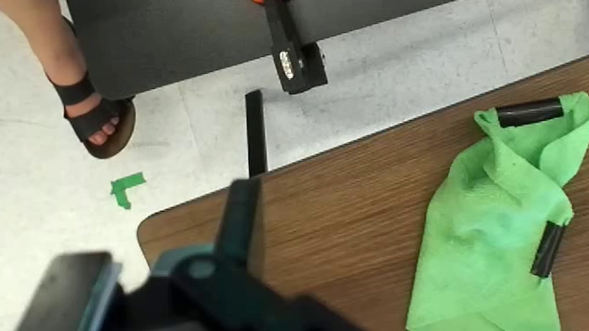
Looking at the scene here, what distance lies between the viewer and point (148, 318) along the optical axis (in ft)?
0.372

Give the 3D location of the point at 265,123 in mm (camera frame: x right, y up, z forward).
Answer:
(-58, 86, 1326)

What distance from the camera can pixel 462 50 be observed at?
1.216m

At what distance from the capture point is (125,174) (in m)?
1.410

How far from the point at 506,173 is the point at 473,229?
2.56 inches

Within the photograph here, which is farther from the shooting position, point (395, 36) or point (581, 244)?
point (395, 36)

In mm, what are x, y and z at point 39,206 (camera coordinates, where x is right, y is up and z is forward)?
(-548, -88, 1452)

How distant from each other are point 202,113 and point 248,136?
166mm

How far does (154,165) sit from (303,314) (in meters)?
1.336

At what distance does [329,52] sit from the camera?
1.260 meters

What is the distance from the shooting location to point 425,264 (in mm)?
553

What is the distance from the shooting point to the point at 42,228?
1461 mm

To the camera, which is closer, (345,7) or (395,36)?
(345,7)

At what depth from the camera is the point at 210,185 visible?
1.392m

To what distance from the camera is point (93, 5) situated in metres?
0.533

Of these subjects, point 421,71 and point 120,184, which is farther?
point 120,184

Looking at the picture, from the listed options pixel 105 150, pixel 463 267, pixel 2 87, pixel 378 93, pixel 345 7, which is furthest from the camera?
pixel 2 87

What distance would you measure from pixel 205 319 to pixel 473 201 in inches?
17.28

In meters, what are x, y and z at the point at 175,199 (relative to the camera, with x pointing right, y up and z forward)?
(-0.250, -0.071, 1.408)

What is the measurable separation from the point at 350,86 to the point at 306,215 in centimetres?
73.0

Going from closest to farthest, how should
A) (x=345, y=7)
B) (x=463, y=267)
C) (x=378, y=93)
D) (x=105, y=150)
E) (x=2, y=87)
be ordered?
(x=345, y=7) < (x=463, y=267) < (x=105, y=150) < (x=378, y=93) < (x=2, y=87)

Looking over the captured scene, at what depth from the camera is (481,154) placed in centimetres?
52.2
